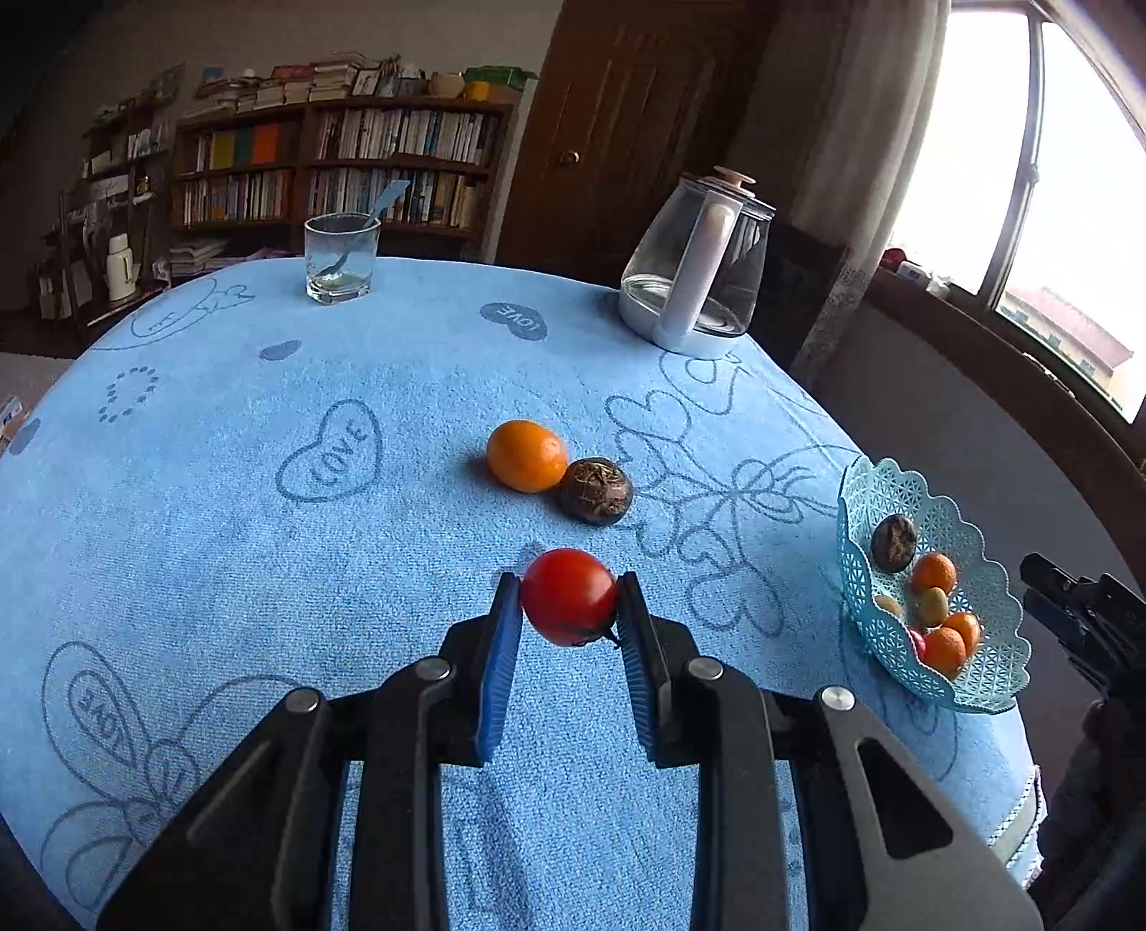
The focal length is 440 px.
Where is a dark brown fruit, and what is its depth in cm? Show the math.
Position in the image: (595, 491)
Opposite edges: (564, 473), (627, 510)
Span in the image = sqrt((627 - 564)**2 + (510 - 473)**2) = 73 px
Real span ~ 3.8 cm
Depth = focal length * real span / span in the image = 440 * 3.8 / 73 = 22.9 cm
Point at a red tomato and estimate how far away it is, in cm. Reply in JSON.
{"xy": [568, 596], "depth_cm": 10.9}
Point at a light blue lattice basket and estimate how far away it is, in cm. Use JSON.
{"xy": [860, 502], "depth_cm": 27.2}
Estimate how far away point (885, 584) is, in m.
0.25
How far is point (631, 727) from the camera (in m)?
0.15
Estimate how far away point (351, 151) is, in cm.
120.5
